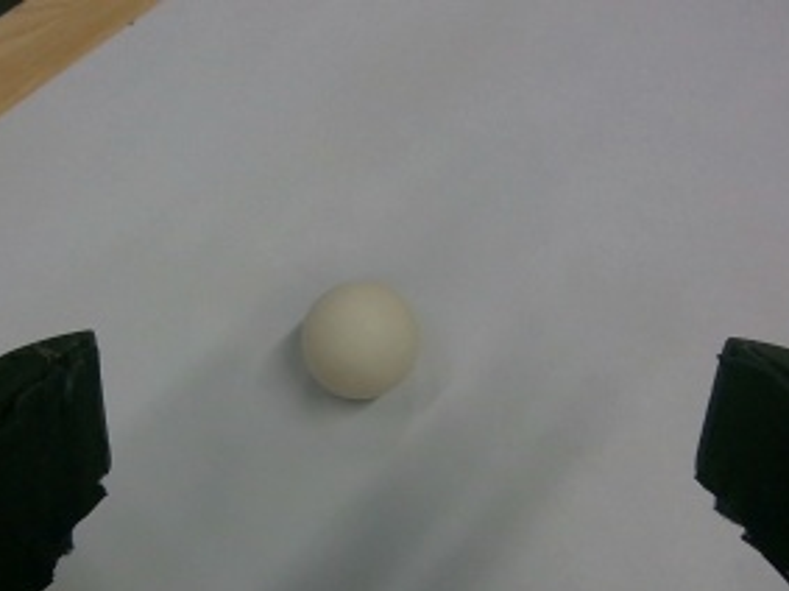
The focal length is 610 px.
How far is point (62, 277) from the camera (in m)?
0.25
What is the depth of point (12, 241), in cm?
26.2
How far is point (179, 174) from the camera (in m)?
0.27
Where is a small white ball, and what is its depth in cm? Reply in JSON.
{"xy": [361, 333], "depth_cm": 19.3}
